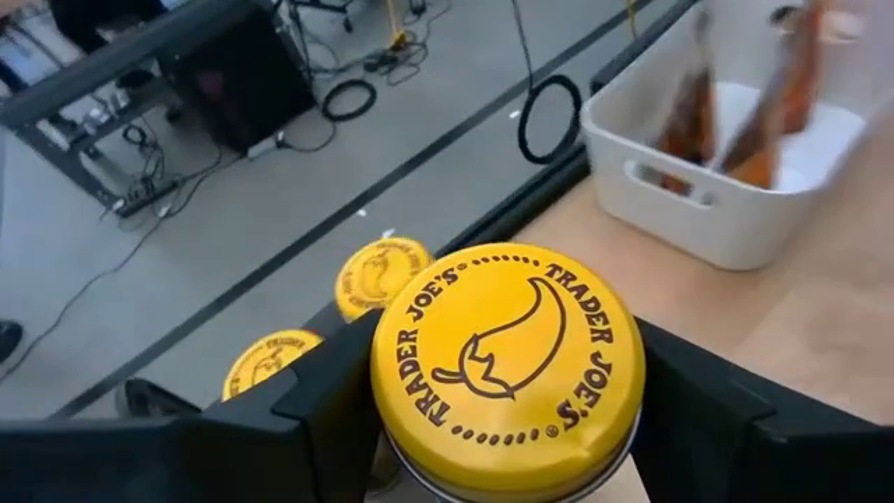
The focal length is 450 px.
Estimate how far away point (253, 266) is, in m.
1.657
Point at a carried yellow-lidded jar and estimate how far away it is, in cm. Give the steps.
Pixel: (510, 358)
Edges: (372, 372), (644, 372)
Size in the image = 644 - 372 = 272 px
Real size: about 4.5 cm
Distance from the camera = focal length * real size / size in the image = 450 * 4.5 / 272 = 7.4 cm
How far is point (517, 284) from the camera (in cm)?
8.3
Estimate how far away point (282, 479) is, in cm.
5.2
